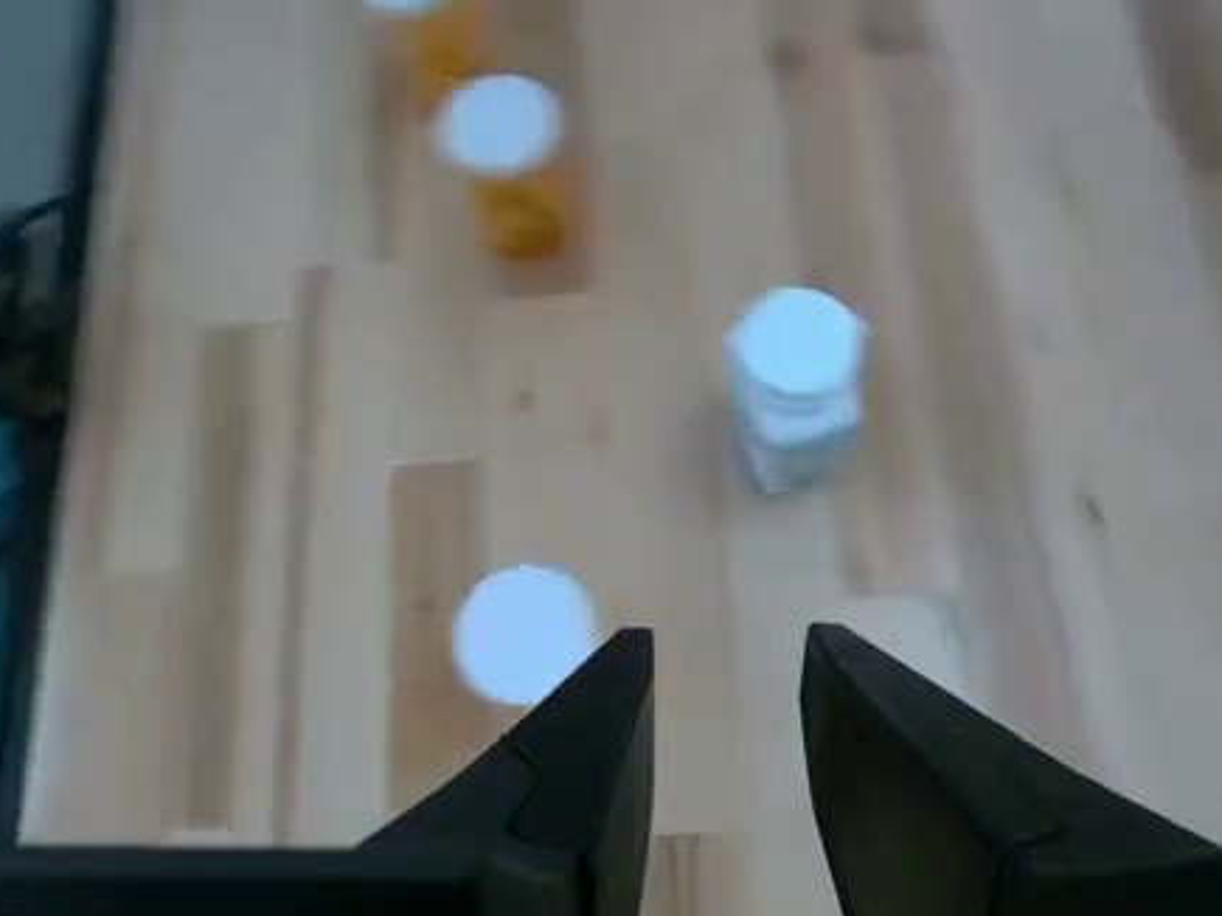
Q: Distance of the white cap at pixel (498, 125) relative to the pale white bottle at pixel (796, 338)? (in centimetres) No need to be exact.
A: 15
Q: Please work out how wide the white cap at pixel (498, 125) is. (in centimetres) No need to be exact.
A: 5
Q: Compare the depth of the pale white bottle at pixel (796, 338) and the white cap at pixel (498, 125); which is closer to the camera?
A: pale white bottle
